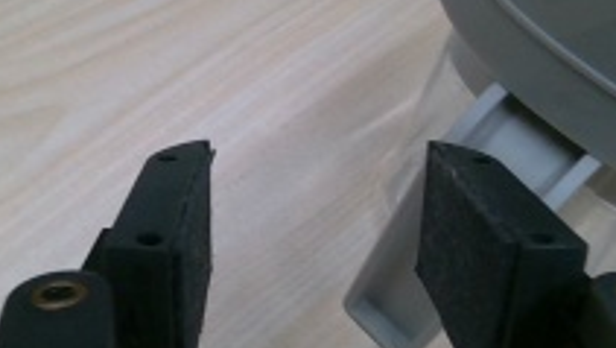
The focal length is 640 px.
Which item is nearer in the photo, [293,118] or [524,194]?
[524,194]

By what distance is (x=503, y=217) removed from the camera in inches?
3.26

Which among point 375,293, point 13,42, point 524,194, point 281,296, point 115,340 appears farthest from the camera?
point 13,42

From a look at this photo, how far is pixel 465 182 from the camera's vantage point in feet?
0.302

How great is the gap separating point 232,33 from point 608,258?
15.3 centimetres

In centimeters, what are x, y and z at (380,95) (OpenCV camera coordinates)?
(2.6, -2.8, 23.2)

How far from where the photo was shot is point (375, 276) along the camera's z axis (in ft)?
0.461

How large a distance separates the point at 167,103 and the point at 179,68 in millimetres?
17

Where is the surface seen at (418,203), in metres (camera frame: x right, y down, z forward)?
(0.020, 0.005, 0.117)

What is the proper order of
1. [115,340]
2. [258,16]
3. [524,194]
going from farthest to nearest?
[258,16] → [524,194] → [115,340]

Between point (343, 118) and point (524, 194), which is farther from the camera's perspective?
point (343, 118)

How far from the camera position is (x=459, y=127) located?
0.099m

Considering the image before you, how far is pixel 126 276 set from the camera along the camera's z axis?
0.076 meters

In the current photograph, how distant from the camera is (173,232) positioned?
0.079 m

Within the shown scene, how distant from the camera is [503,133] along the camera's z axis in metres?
0.099

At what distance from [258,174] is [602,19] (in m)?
0.136

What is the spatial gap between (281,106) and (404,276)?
104 millimetres

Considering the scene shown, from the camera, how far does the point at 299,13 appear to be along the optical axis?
25.0cm

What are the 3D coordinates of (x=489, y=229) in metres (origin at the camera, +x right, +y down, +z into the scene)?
(0.023, 0.007, 0.082)

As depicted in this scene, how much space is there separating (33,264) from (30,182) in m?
0.028

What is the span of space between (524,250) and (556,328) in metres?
0.012

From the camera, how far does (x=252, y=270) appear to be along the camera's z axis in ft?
0.609
